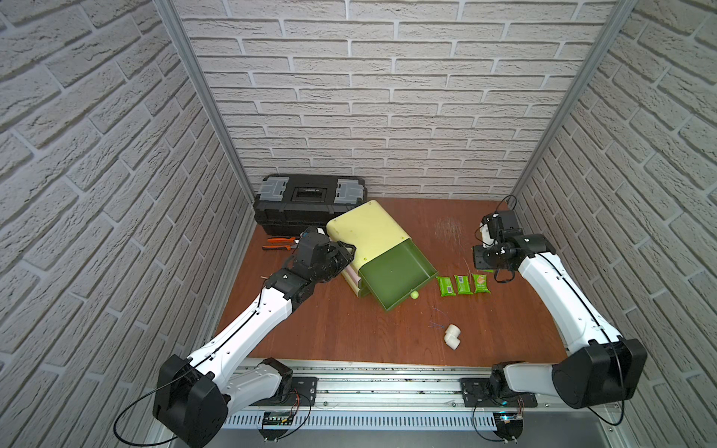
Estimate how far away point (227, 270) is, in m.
1.057
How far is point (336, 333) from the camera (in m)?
0.864
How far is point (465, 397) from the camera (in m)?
0.747
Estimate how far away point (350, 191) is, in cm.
101.9
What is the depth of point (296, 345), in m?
0.838
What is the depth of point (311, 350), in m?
0.831
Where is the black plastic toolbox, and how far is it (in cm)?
(283, 205), 97.2 cm
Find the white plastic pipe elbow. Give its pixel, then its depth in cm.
(452, 333), 83.6 cm
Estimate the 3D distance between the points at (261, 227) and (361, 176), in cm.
46.0
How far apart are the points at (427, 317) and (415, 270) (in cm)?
18.4
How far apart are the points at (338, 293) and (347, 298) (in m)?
0.038
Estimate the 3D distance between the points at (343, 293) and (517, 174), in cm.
88.2
